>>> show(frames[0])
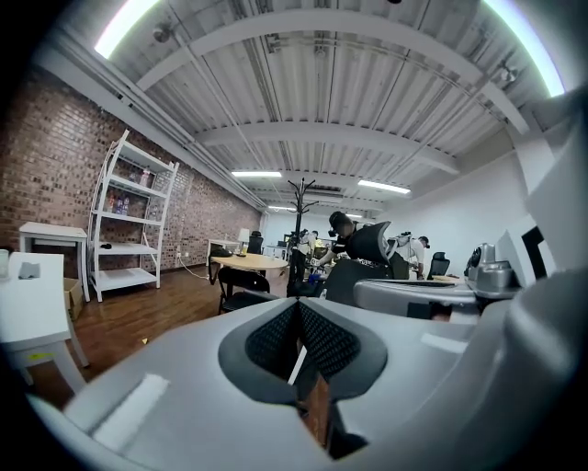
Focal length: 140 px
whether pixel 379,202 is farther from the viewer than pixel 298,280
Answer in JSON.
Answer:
{"value": true}
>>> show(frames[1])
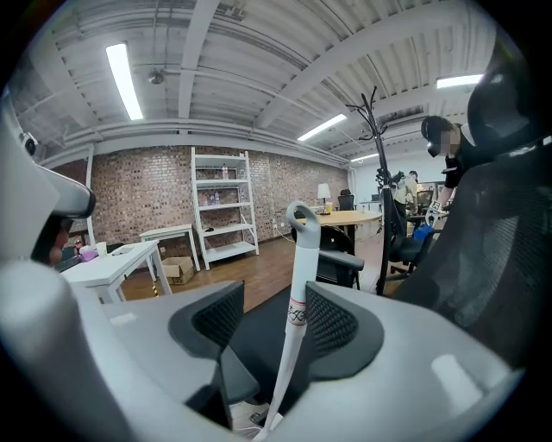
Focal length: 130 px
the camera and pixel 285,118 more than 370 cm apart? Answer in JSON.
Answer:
{"value": false}
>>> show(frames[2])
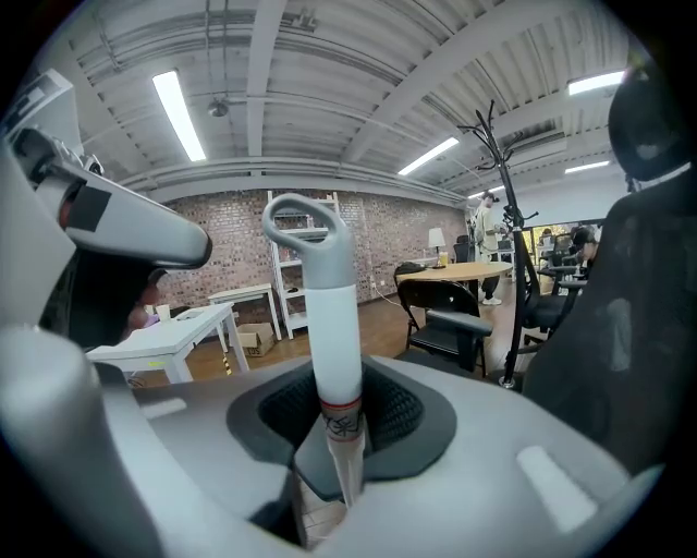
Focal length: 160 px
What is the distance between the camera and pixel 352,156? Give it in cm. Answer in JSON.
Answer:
{"value_cm": 236}
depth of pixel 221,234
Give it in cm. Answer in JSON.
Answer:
{"value_cm": 212}
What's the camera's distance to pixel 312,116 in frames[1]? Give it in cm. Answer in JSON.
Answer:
{"value_cm": 254}
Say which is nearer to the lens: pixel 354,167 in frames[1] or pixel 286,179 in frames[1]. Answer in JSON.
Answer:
{"value": "pixel 286,179 in frames[1]"}
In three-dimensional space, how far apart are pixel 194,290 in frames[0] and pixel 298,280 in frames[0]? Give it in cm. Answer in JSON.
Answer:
{"value_cm": 171}
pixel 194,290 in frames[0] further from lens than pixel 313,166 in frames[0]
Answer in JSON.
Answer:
{"value": false}
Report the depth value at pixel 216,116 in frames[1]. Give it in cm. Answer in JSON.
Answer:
{"value_cm": 217}
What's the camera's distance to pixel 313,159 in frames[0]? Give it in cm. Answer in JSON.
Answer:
{"value_cm": 299}
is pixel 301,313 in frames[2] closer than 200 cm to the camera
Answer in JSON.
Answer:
{"value": false}
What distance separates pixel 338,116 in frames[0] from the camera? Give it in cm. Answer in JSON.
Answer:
{"value_cm": 169}
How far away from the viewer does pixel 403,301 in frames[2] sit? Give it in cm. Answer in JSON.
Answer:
{"value_cm": 95}
